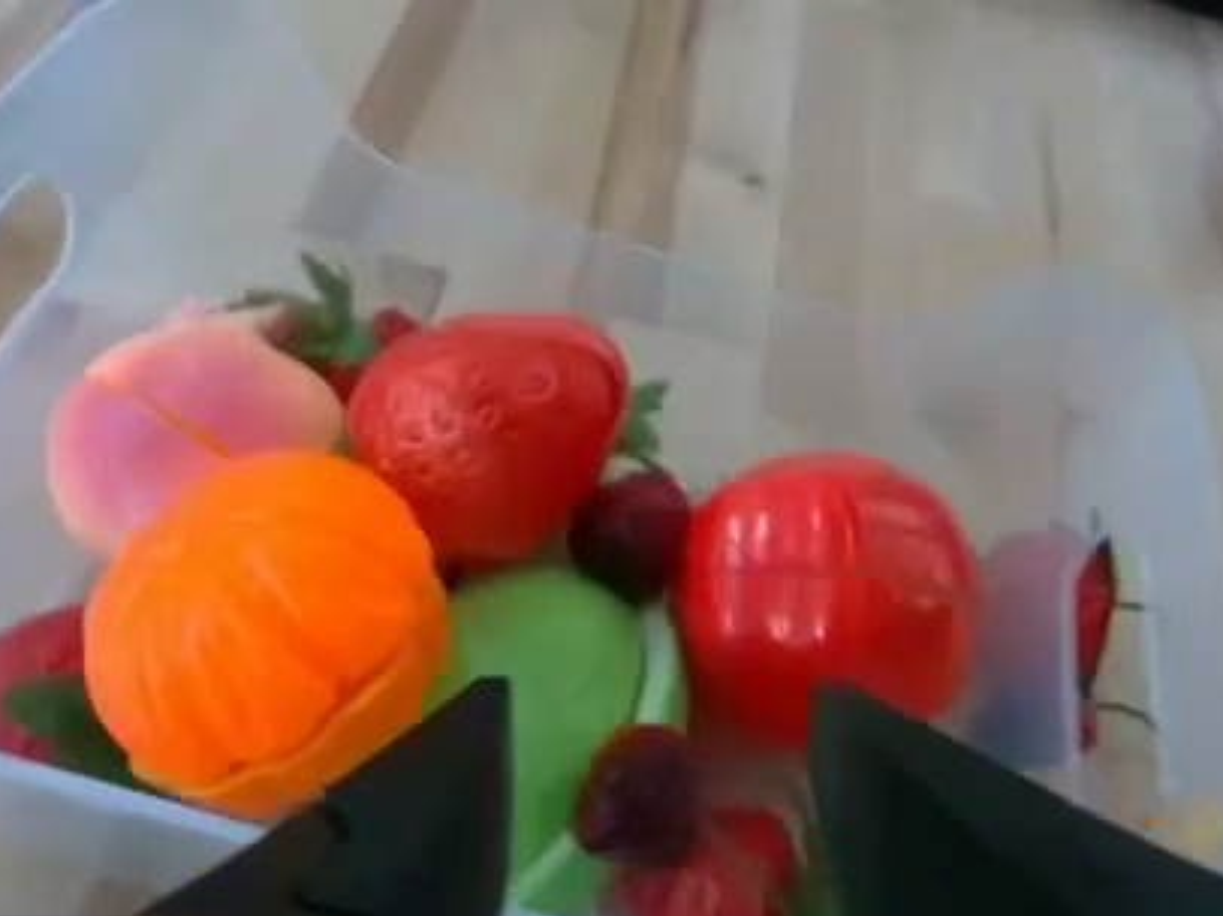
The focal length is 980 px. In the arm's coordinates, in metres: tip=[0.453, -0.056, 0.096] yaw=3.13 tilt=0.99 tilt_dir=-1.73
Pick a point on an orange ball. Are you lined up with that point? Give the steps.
Orange ball: pixel (266, 628)
Where the gripper would land if lowered vertically: (590, 832)
Error right in the picture ≈ -0.046 m
Error up in the picture ≈ 0.014 m
Picture right, in the arm's axes = (cos(yaw), sin(yaw)) = (cos(3.13), sin(3.13)) = (-1.000, 0.012)
Picture up, in the arm's axes = (-sin(yaw), cos(yaw)) = (-0.012, -1.000)
Move = error right × picture right + error up × picture up = -0.046 × (-1.000, 0.012) + 0.014 × (-0.012, -1.000) = (0.046, -0.015) m
Target = tip + move = (0.453, -0.056) + (0.046, -0.015) = (0.499, -0.071) m
Distance to move = √(0.046² + (-0.015)²) = 0.048 m
Lined up (within 0.02 m)? 0.048 ≥ 0.02, so no
